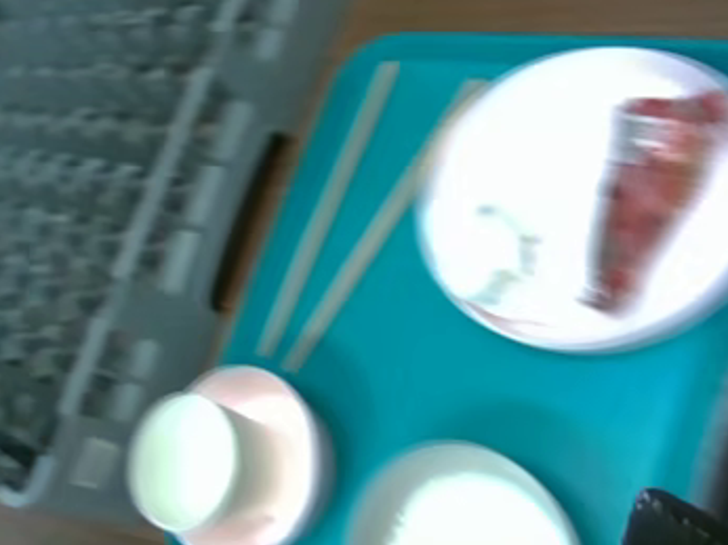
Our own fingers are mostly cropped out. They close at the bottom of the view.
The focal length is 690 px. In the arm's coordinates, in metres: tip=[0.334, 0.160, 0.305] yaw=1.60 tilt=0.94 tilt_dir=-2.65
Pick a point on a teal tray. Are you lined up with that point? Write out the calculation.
Teal tray: at (600, 419)
Where the gripper would land if it went straight down: (617, 541)
Gap right in the image ≈ 0.001 m
Gap up in the image ≈ 0.062 m
Image right, in the arm's axes = (cos(yaw), sin(yaw)) = (cos(1.60), sin(1.60)) = (-0.029, 1.000)
Image up, in the arm's axes = (-sin(yaw), cos(yaw)) = (-1.000, -0.029)
Move = gap right * image right + gap up * image up = 0.001 * (-0.029, 1.000) + 0.062 * (-1.000, -0.029) = (-0.062, -0.001) m
Goal = tip + move = (0.334, 0.160) + (-0.062, -0.001) = (0.272, 0.159) m
Length of the move = sqrt((-0.062)^2 + (-0.001)^2) = 0.062 m
Lined up (within 0.02 m)? 0.062 >= 0.02, so no
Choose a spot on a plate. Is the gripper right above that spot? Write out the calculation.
Plate: at (520, 156)
Where the gripper would land if it went straight down: (617, 541)
Gap right in the image ≈ -0.021 m
Gap up in the image ≈ 0.229 m
Image right, in the arm's axes = (cos(yaw), sin(yaw)) = (cos(1.60), sin(1.60)) = (-0.029, 1.000)
Image up, in the arm's axes = (-sin(yaw), cos(yaw)) = (-1.000, -0.029)
Move = gap right * image right + gap up * image up = -0.021 * (-0.029, 1.000) + 0.229 * (-1.000, -0.029) = (-0.228, -0.028) m
Goal = tip + move = (0.334, 0.160) + (-0.228, -0.028) = (0.106, 0.132) m
Length of the move = sqrt((-0.228)^2 + (-0.028)^2) = 0.230 m
Lined up (within 0.02 m)? 0.230 >= 0.02, so no
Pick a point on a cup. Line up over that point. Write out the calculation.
Cup: at (198, 447)
Where the gripper would land if it went straight down: (617, 541)
Gap right in the image ≈ -0.204 m
Gap up in the image ≈ 0.050 m
Image right, in the arm's axes = (cos(yaw), sin(yaw)) = (cos(1.60), sin(1.60)) = (-0.029, 1.000)
Image up, in the arm's axes = (-sin(yaw), cos(yaw)) = (-1.000, -0.029)
Move = gap right * image right + gap up * image up = -0.204 * (-0.029, 1.000) + 0.050 * (-1.000, -0.029) = (-0.044, -0.205) m
Goal = tip + move = (0.334, 0.160) + (-0.044, -0.205) = (0.290, -0.045) m
Length of the move = sqrt((-0.044)^2 + (-0.205)^2) = 0.210 m
Lined up before the move (within 0.02 m)? 0.210 >= 0.02, so no
